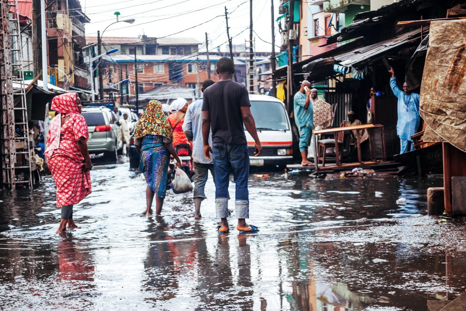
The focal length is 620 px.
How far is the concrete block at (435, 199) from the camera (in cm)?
784.8
